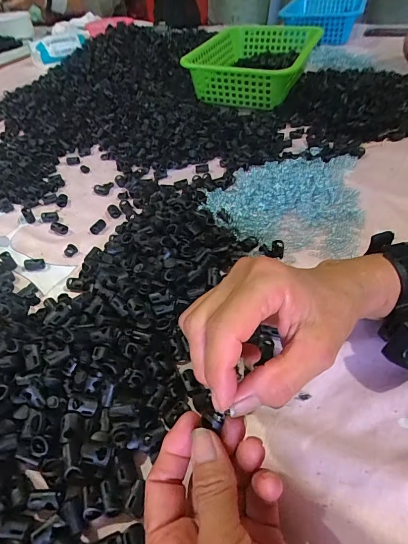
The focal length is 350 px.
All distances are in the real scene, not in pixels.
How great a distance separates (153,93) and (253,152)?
0.23 meters

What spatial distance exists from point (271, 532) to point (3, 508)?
161 mm

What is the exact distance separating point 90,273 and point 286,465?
0.24 meters

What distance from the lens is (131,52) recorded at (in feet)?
2.25

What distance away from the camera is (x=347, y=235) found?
1.280 feet

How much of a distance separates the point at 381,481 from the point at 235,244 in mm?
231

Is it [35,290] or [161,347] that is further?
[35,290]

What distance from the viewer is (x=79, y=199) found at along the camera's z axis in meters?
0.48

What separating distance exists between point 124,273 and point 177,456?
0.17m

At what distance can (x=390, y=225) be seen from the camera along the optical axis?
39.9 centimetres

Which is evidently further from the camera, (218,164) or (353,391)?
(218,164)

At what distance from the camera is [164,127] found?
1.809 feet

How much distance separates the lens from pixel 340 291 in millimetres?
223

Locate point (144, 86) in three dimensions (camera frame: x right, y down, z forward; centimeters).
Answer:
(-10.5, -32.5, 61.4)

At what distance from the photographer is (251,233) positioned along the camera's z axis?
1.279ft

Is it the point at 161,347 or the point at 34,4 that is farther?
the point at 34,4

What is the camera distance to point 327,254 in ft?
1.23

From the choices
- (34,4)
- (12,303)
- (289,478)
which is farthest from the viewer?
(34,4)

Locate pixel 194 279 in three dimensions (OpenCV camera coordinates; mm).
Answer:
(-9, 7, 333)

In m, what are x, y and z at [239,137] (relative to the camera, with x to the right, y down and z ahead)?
(0.054, -0.203, 0.530)

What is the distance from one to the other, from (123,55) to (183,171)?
0.33 metres

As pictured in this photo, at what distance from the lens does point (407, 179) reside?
45.9 centimetres

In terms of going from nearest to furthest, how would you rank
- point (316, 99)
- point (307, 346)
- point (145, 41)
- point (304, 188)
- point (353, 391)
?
point (307, 346) < point (353, 391) < point (304, 188) < point (316, 99) < point (145, 41)
